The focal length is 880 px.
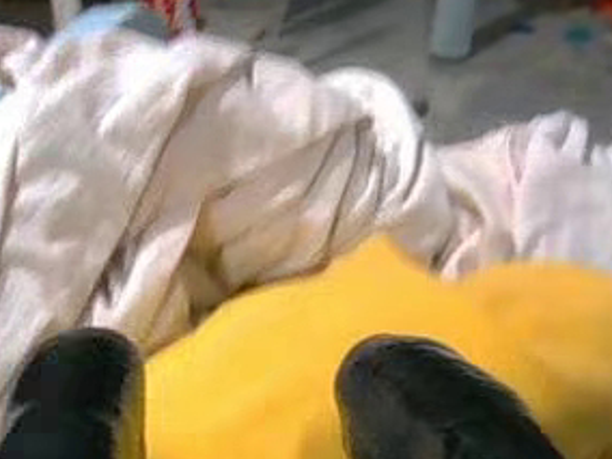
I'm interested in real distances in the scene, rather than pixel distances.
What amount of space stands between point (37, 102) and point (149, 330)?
8.5cm

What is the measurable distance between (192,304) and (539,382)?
134 millimetres

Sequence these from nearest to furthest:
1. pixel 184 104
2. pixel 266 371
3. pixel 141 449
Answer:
1. pixel 141 449
2. pixel 266 371
3. pixel 184 104

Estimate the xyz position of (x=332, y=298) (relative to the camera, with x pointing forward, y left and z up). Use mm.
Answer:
(247, -7, -19)

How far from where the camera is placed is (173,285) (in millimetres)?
291

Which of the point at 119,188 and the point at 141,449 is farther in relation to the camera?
the point at 119,188

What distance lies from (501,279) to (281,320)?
0.202 feet

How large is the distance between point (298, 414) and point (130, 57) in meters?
0.158

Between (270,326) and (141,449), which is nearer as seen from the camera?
(141,449)

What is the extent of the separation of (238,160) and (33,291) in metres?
0.086

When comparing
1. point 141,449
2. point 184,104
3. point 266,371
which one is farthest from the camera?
point 184,104

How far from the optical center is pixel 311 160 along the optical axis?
1.055ft

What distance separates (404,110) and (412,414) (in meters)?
0.303

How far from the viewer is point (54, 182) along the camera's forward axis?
0.283 meters

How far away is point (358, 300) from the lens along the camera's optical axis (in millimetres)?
242

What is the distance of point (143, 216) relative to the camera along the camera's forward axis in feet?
0.962

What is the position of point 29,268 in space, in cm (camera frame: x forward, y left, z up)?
(27.2, 8.8, -1.2)

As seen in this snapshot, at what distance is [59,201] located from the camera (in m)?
0.281

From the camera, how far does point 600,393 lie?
0.695 feet

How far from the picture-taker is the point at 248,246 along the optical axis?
1.026ft

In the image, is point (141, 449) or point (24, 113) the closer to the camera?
point (141, 449)

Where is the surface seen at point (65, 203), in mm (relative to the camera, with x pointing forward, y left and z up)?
(282, 78, 8)

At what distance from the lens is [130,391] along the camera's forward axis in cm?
8.5
